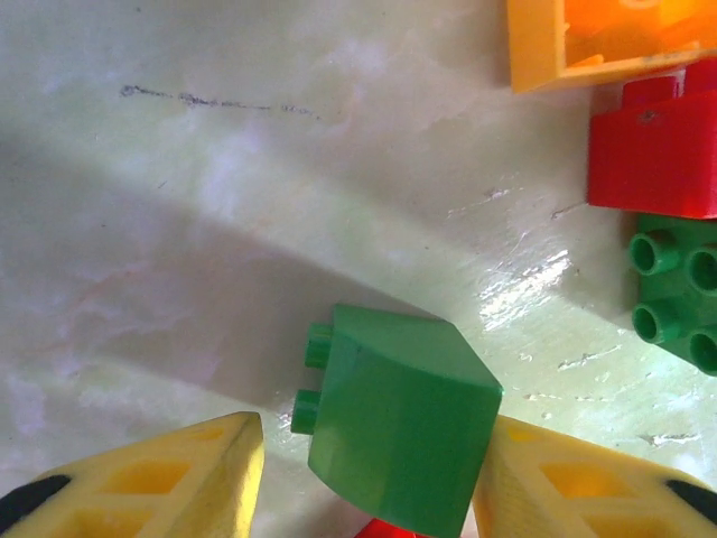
If I tell you to grab whichever is farther right in the image, which do you take, the curved green lego at (401, 423) or the square green lego at (673, 251)? the square green lego
From the camera's view, which way would the red lego at (653, 148) have to be slid to move it toward the gripper, right or left? left
After a 90-degree clockwise rotation of the image, is the curved green lego at (401, 423) positioned below or above the red lego at (653, 148)? above
Seen from the camera, would moving rightward make the gripper's sideways miss of the square green lego at (673, 251) worse? no
